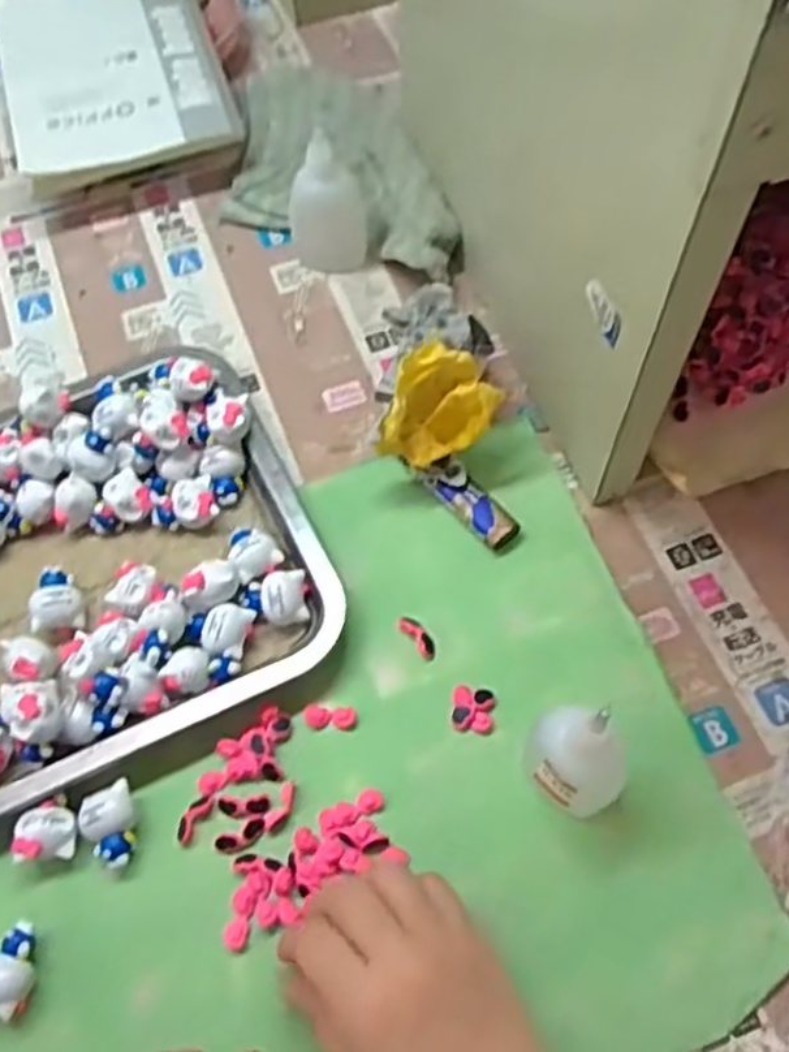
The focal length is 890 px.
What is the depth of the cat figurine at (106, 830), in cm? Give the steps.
Edge pixels: (117, 779), (117, 871)
Actual span ≈ 4.1 cm
Span in the image = 871 − 779 = 92 px
Distance from the camera = focal length × actual span / span in the image = 890 × 4.1 / 92 = 39.7 cm
